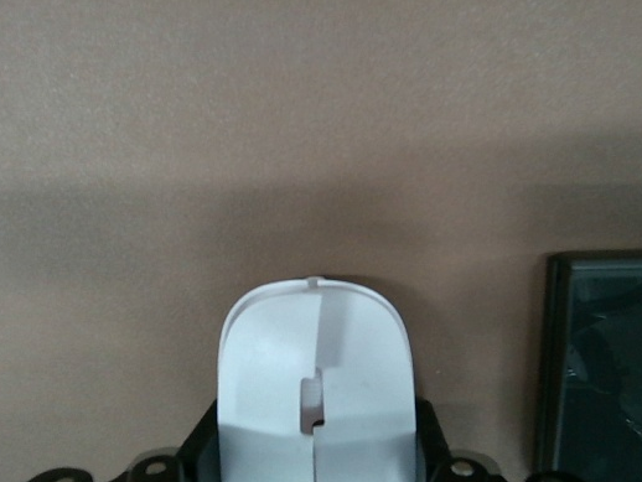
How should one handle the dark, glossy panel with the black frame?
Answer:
It should be held by its frame to avoid smudging or scratching the glossy face.
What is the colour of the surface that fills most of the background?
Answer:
Brownish beige
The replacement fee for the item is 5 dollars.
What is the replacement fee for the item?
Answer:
The replacement fee is 5 dollars.
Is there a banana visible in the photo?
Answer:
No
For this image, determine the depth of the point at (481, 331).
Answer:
Roughly 5.6 inches.
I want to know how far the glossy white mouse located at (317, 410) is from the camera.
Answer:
5.1 inches or so.
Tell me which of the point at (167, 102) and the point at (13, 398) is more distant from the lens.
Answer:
The point at (13, 398) is deeper.
